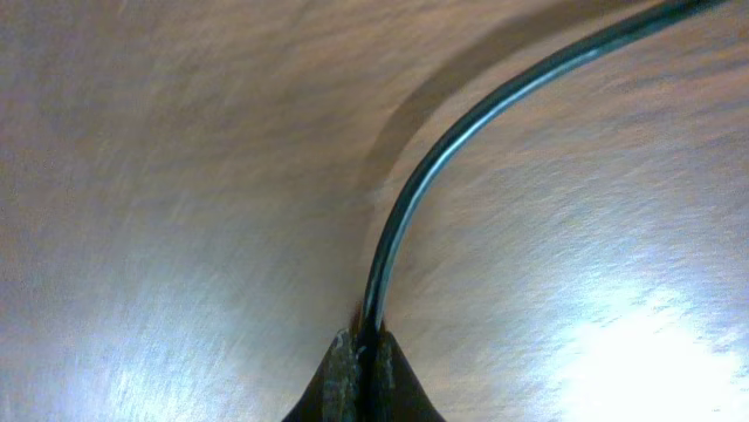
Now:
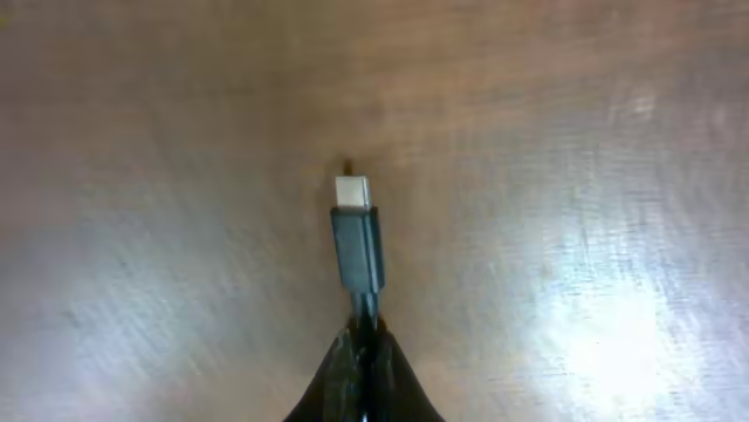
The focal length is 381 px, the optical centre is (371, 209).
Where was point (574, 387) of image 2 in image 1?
out of view
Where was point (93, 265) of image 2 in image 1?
out of view
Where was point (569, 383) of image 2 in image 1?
out of view
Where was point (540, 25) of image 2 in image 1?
[281, 133]
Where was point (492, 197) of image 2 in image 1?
[272, 273]
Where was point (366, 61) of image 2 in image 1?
[155, 167]
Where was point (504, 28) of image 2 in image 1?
[255, 137]
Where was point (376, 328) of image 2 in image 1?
on the gripper
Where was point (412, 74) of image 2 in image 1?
[191, 175]
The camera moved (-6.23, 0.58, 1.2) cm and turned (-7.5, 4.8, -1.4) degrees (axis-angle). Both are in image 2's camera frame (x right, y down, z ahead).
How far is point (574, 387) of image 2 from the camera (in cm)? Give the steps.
Same point in image 1: out of view, so can't triangulate
Estimated depth ≈ 10.3 cm
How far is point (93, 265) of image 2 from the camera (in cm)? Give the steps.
Same point in image 1: out of view, so can't triangulate
Estimated depth ≈ 9.6 cm
